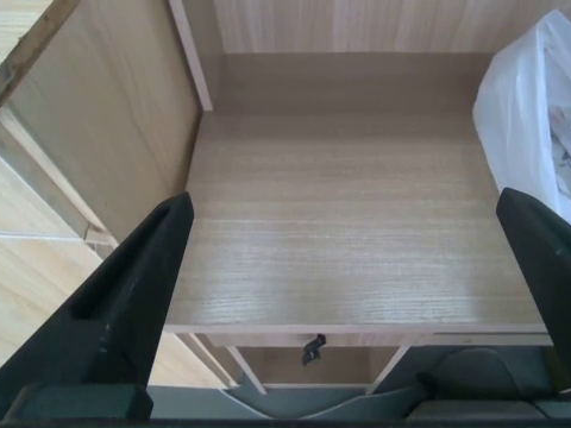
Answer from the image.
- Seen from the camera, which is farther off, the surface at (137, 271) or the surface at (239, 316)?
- The farther one is the surface at (239, 316).
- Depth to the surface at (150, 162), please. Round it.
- Looks like 45 cm.
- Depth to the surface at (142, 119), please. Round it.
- Maybe 43 cm.
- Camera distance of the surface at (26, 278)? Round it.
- Maybe 43 cm.
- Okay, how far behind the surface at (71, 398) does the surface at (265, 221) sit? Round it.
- The gap is 41 cm.
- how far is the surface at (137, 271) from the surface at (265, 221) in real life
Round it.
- About 38 cm.
